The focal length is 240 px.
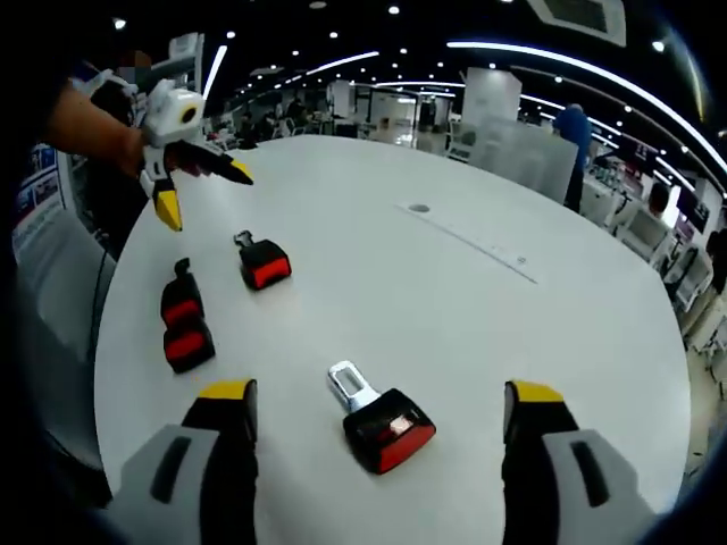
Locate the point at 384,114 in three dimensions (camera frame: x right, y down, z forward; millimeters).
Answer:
(333, -4202, 5063)

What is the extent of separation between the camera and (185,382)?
0.523 feet

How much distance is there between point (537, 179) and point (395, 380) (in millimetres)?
969

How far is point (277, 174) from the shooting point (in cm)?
64.5

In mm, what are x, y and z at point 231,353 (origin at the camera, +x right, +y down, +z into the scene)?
(-133, 70, 193)

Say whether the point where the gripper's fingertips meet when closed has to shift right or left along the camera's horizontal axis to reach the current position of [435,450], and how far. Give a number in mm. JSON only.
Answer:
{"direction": "right", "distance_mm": 44}

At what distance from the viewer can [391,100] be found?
4867 millimetres

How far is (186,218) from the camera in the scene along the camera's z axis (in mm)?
421

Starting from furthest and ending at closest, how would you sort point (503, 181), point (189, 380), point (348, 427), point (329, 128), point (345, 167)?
point (329, 128), point (503, 181), point (345, 167), point (189, 380), point (348, 427)

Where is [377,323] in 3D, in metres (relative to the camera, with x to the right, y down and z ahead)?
(0.006, 0.043, 0.236)

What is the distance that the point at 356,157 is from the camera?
33.09 inches

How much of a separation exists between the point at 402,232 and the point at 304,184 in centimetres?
32.2

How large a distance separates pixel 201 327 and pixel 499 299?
0.33m

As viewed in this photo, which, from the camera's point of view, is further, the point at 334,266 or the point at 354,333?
the point at 334,266

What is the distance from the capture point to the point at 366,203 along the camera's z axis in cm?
46.5

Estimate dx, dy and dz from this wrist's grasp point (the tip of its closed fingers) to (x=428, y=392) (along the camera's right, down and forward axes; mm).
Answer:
(44, 32, 55)

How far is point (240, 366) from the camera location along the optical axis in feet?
0.61

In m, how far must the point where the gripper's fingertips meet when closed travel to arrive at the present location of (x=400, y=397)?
0.03

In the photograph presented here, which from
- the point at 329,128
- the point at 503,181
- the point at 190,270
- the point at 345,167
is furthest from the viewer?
the point at 329,128

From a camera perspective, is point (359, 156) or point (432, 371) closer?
point (432, 371)

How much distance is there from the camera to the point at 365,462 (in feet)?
0.44

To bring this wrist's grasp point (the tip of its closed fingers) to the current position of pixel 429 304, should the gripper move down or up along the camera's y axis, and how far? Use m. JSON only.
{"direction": "up", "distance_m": 0.034}

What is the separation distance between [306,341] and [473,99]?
5.41 meters

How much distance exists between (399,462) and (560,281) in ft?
1.21

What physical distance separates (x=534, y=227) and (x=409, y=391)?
0.49m

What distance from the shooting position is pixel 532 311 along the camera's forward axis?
0.836ft

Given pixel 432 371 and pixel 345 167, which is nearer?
pixel 432 371
